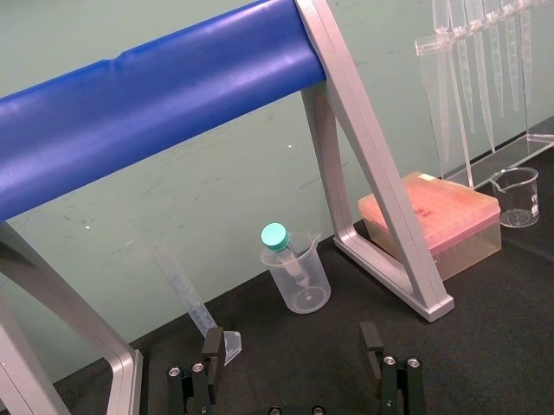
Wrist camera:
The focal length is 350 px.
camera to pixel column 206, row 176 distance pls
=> 25.8 inches
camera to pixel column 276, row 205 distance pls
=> 28.1 inches
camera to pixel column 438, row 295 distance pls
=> 10.3 inches
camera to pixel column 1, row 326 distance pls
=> 9.2 inches
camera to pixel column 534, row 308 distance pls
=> 9.5 inches
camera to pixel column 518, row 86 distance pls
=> 12.5 inches
